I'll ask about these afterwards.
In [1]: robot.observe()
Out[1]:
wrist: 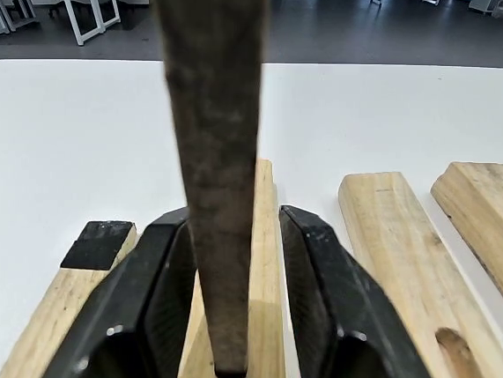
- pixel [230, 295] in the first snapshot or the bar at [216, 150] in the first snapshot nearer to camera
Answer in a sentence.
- Comparing pixel [230, 295] in the first snapshot with the bar at [216, 150] in the first snapshot, the nearer to the camera is the bar at [216, 150] in the first snapshot.
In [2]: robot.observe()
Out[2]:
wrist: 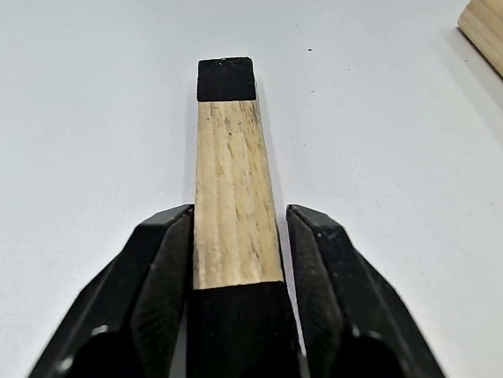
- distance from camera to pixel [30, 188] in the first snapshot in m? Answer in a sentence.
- The estimated depth of pixel [30, 188] in the first snapshot from the camera is 0.175 metres.
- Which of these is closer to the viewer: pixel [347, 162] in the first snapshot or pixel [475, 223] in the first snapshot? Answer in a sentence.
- For pixel [347, 162] in the first snapshot versus pixel [475, 223] in the first snapshot, closer to the camera is pixel [475, 223] in the first snapshot.
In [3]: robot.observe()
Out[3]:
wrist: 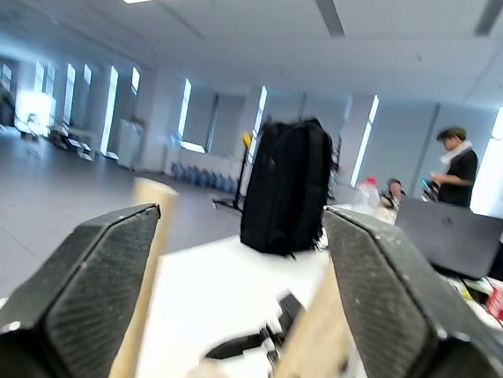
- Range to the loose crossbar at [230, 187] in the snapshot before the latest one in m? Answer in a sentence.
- The z-distance from the camera to the loose crossbar at [230, 187] in the snapshot before the latest one is 0.093 metres.
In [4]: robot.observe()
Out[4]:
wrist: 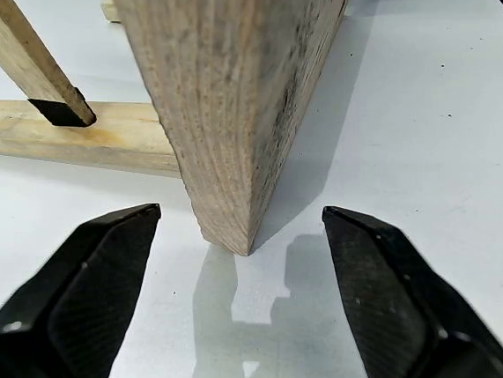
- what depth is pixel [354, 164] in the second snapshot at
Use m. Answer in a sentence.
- From where the picture was taken, pixel [354, 164] in the second snapshot is about 0.114 metres away.
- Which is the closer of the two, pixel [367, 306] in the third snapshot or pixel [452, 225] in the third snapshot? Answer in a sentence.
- Between pixel [367, 306] in the third snapshot and pixel [452, 225] in the third snapshot, the one closer to the camera is pixel [367, 306] in the third snapshot.
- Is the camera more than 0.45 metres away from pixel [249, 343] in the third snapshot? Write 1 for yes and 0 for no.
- 0
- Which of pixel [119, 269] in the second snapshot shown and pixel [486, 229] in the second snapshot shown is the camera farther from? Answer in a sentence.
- From the camera's viewpoint, the farther of pixel [119, 269] in the second snapshot shown and pixel [486, 229] in the second snapshot shown is pixel [486, 229] in the second snapshot shown.
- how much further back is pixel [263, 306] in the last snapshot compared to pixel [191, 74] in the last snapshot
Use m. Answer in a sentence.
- The depth gap between pixel [191, 74] in the last snapshot and the farther pixel [263, 306] in the last snapshot is 0.065 metres.
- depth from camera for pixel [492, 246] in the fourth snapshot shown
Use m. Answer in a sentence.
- From the lens, pixel [492, 246] in the fourth snapshot shown is about 0.127 metres away.
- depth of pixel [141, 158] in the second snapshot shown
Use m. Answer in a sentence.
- Pixel [141, 158] in the second snapshot shown lies at roughly 0.114 metres from the camera.
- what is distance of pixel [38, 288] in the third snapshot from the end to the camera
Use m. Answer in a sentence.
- From the lens, pixel [38, 288] in the third snapshot from the end is about 0.088 metres away.
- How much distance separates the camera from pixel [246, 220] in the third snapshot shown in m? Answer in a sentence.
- Pixel [246, 220] in the third snapshot shown has a depth from the camera of 0.874 metres.
